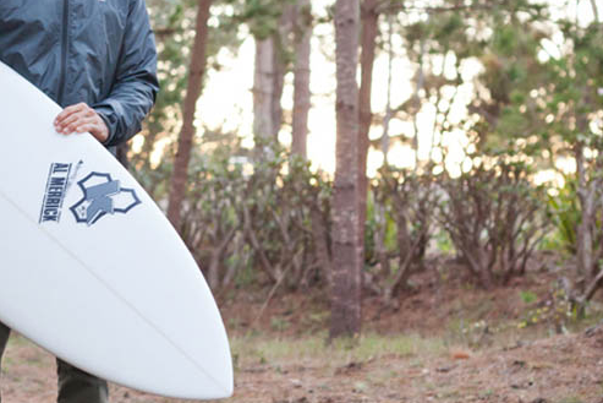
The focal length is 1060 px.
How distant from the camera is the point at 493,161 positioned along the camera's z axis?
8.47 m

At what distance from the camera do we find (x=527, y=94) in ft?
51.3

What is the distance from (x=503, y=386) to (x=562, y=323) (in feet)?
8.73

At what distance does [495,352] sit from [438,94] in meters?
3.23

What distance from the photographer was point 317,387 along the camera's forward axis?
4909mm

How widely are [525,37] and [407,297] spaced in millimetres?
2484

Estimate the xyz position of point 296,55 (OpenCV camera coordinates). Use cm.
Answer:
(-8, -214, 1564)

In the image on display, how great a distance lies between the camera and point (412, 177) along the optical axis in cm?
866

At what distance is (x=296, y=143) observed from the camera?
48.6 feet

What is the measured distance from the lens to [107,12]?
8.51ft

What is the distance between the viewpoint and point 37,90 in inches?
101

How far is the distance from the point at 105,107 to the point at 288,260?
271 inches

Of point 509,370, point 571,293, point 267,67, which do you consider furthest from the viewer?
point 267,67

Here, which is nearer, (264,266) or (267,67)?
(264,266)

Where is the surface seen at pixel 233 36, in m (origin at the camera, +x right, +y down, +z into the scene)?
(-1.14, -2.74, 17.57)

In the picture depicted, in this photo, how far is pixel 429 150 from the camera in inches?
334

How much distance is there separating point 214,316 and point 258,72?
48.8 feet

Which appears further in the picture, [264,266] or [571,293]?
[264,266]

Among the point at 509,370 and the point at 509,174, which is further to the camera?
the point at 509,174

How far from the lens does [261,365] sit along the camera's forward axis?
19.0 feet

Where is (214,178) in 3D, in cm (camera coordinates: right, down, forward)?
(-80, -21, 970)

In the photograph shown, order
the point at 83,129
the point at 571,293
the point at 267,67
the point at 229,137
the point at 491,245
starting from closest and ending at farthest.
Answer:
the point at 83,129 → the point at 571,293 → the point at 491,245 → the point at 229,137 → the point at 267,67

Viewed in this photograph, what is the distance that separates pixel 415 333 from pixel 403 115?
18.9m
